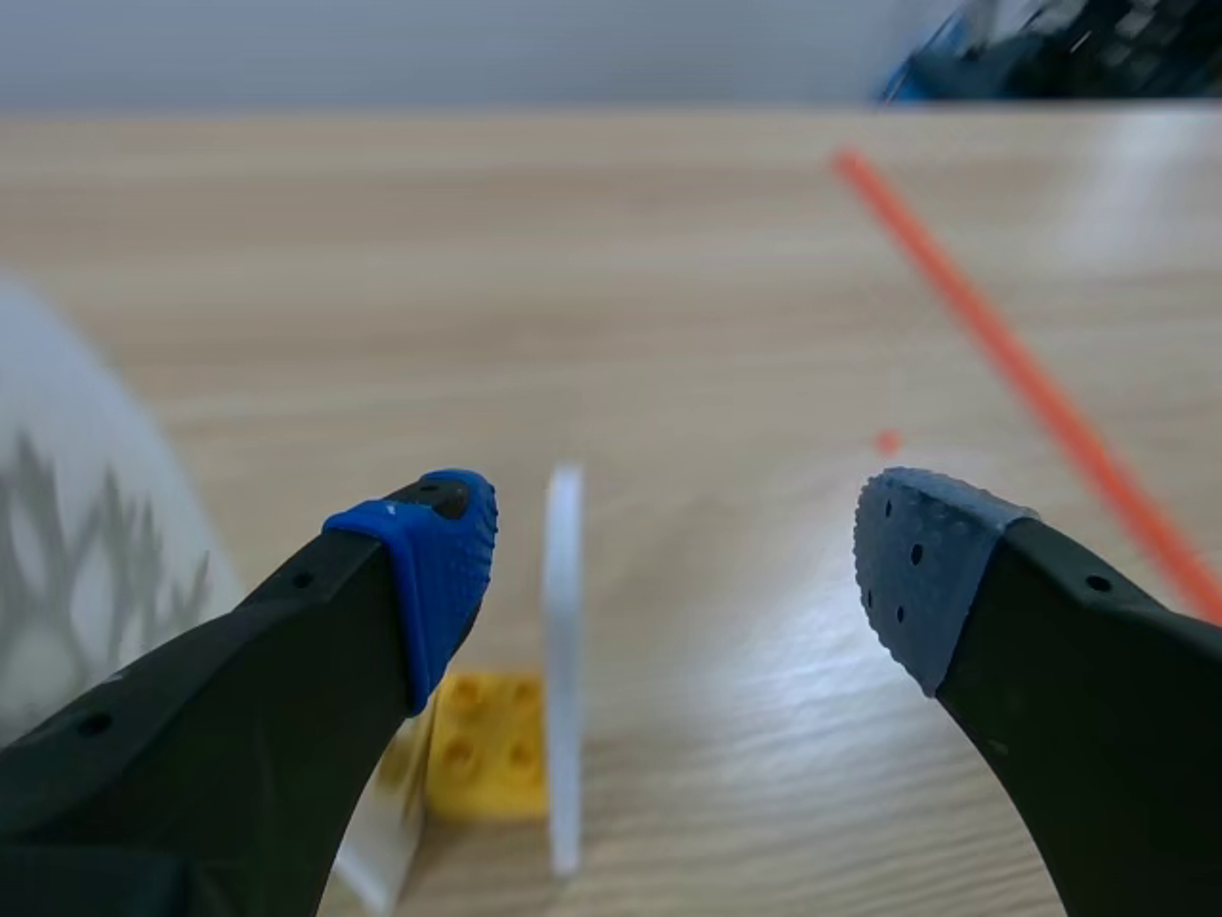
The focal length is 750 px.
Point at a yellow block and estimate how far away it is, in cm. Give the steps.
Location: (485, 774)
Endpoints: (486, 673), (486, 818)
Apparent span = 818 - 673 = 145 px
True span ~ 3.6 cm
Depth = focal length * true span / apparent span = 750 * 3.6 / 145 = 18.6 cm
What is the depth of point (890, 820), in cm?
20.0
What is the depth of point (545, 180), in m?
0.403
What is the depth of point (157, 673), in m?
0.070
